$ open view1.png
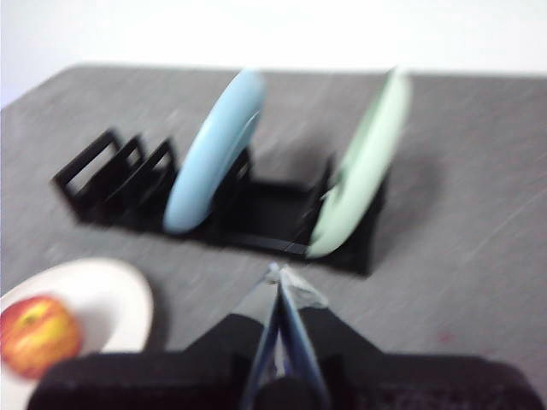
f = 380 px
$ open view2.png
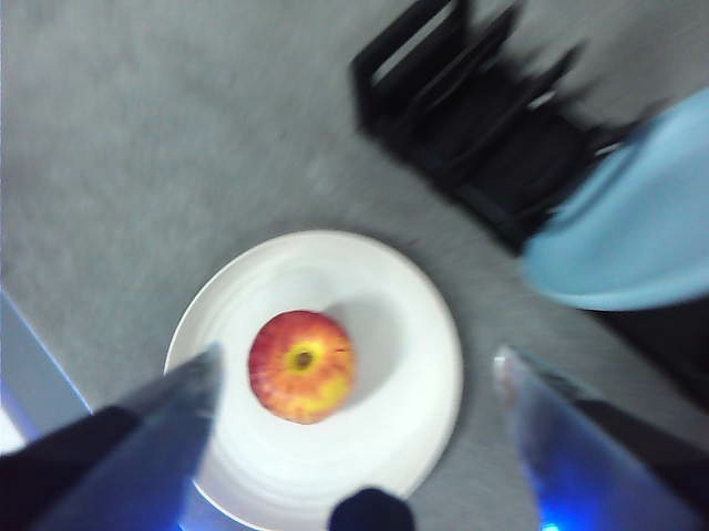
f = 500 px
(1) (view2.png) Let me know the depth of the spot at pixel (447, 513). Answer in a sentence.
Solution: From the lens, the spot at pixel (447, 513) is about 329 mm away.
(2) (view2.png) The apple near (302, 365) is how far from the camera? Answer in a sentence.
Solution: Judging by eye, the apple near (302, 365) is 295 mm from the camera.
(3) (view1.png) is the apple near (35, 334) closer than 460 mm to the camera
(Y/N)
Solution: Y
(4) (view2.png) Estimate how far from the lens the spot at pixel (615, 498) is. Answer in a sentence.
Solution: Seen from the camera, the spot at pixel (615, 498) lies at a depth of 66 mm.
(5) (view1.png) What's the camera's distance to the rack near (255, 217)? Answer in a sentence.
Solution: The range from the camera to the rack near (255, 217) is 497 mm.
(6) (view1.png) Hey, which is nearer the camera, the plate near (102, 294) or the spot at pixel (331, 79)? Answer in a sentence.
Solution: Of the spot at pixel (331, 79) and the plate near (102, 294), the one nearer the lens is the plate near (102, 294).
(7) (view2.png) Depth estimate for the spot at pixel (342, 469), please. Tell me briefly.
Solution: The spot at pixel (342, 469) sits 334 mm from the camera.
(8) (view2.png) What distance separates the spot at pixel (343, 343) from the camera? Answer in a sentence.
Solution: The spot at pixel (343, 343) is at a depth of 302 mm.
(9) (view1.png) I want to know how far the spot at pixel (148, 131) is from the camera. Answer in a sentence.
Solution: Relative to the camera, the spot at pixel (148, 131) sits at a depth of 698 mm.
